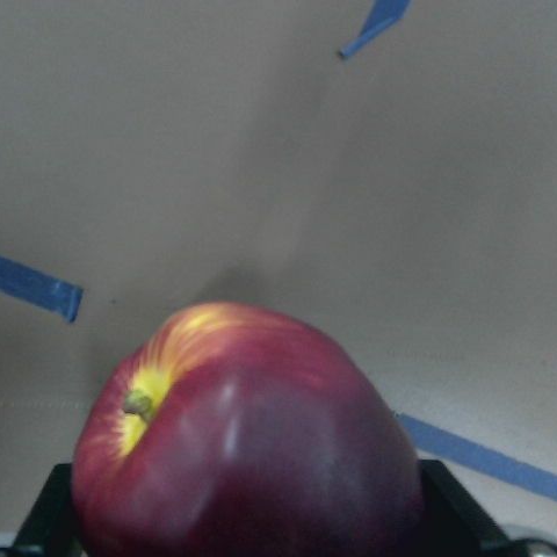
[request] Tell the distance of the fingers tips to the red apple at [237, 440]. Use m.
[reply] 0.053 meters
